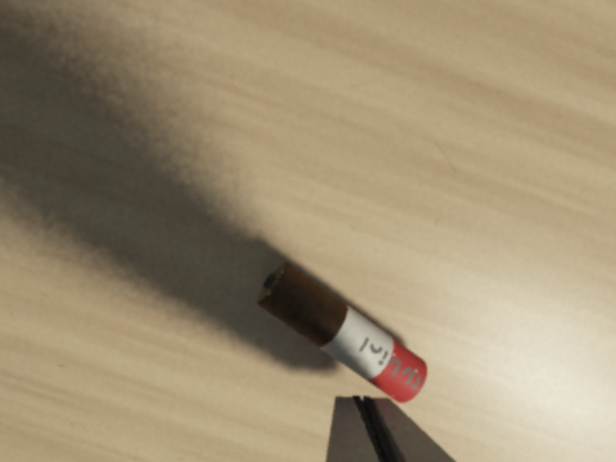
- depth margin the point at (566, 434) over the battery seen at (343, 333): 2.8 cm.
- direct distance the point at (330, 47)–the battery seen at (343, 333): 7.6 cm.
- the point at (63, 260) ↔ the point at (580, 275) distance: 15.2 cm.
